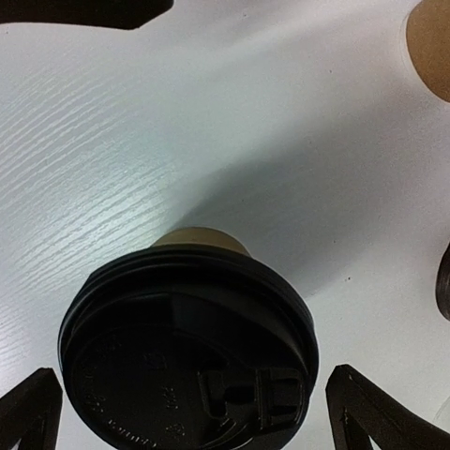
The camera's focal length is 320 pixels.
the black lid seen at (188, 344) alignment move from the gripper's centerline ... left 1 mm and up 24 mm
